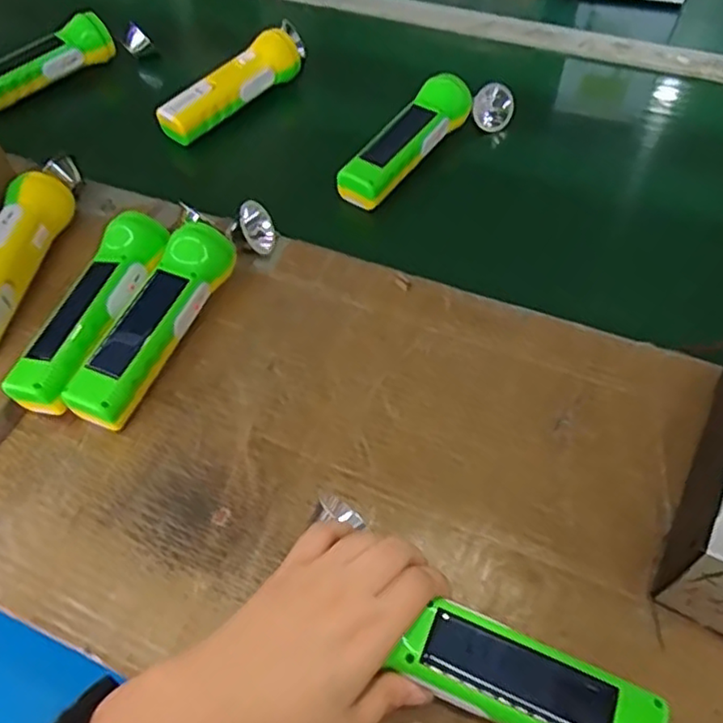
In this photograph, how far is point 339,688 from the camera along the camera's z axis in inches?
11.23

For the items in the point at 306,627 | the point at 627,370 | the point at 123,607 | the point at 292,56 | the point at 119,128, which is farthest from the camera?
the point at 119,128

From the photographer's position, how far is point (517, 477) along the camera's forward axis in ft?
1.375

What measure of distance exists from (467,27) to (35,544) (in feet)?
2.284

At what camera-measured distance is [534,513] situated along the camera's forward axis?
404 millimetres

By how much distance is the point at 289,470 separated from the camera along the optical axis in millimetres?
423

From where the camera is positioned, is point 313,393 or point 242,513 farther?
point 313,393

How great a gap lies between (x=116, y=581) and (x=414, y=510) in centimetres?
18.5

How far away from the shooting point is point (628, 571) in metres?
0.378

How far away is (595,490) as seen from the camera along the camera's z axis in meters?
0.411

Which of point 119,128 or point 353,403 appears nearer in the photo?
point 353,403

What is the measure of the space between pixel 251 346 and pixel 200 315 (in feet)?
0.172

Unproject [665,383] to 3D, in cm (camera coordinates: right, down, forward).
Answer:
(21.2, 1.5, 45.0)

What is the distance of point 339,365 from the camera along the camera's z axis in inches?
18.56

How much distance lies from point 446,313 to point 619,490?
0.578ft

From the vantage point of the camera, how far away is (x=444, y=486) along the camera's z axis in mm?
416

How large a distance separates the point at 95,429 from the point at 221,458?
0.306 ft

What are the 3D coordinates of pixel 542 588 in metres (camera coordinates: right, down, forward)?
(0.105, 0.131, 0.375)

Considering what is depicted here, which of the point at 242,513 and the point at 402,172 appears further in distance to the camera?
the point at 402,172

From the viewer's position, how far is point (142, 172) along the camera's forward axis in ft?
2.620

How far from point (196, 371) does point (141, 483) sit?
0.090 metres

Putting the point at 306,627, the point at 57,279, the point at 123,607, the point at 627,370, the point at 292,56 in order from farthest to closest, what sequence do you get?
1. the point at 292,56
2. the point at 57,279
3. the point at 627,370
4. the point at 123,607
5. the point at 306,627

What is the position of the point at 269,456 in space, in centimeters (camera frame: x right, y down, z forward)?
(-6.1, 6.4, 43.0)
